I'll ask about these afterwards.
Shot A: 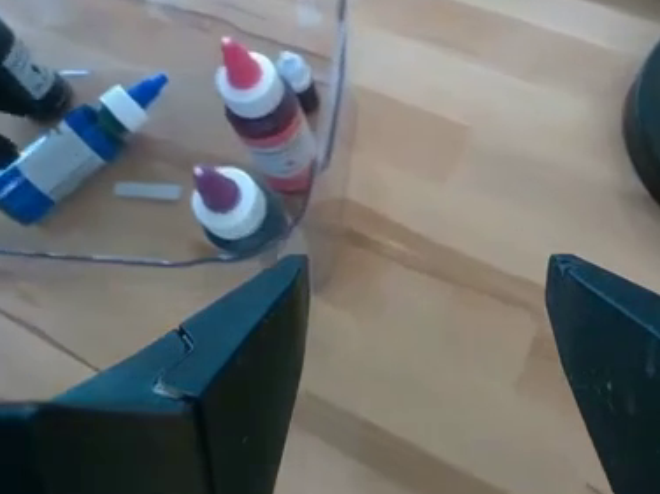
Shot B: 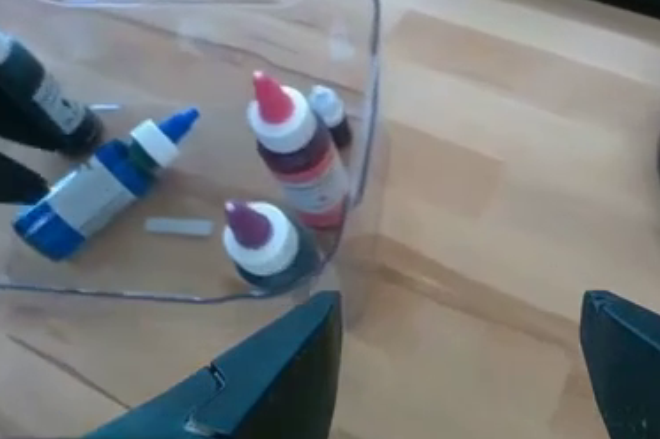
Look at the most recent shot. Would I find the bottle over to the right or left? Left.
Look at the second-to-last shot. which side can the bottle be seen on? Left.
